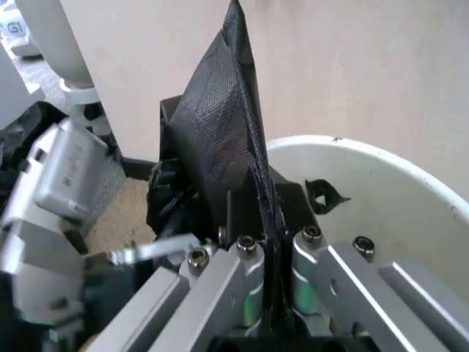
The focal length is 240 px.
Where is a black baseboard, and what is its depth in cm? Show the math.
Position in the image: (135, 169)
Opposite edges: (135, 178), (138, 160)
Span in pixels = sqrt((138 - 135)^2 + (178 - 160)^2) = 18 px
Physical span ≈ 4.9 cm
Distance from the camera = focal length * physical span / span in pixels = 240 * 4.9 / 18 = 65.3 cm
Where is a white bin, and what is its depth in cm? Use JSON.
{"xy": [415, 220], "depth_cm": 21.7}
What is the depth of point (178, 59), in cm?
46.3
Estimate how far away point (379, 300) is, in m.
0.062
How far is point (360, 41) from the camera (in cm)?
33.9
